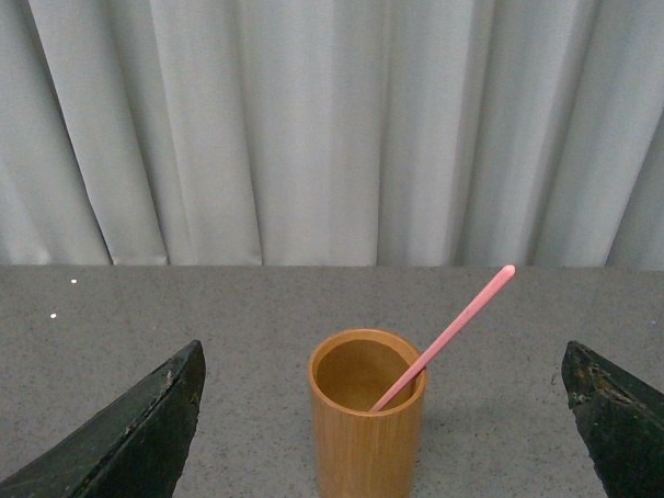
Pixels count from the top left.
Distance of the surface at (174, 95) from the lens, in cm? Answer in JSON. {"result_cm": 51.1}
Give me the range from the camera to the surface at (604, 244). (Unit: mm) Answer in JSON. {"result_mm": 627}
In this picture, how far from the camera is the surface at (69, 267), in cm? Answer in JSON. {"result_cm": 64.3}
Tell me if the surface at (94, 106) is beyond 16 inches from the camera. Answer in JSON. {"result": true}
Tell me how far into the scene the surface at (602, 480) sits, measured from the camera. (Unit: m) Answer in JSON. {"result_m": 0.086}
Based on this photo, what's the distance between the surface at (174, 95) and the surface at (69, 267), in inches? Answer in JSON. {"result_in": 12.5}
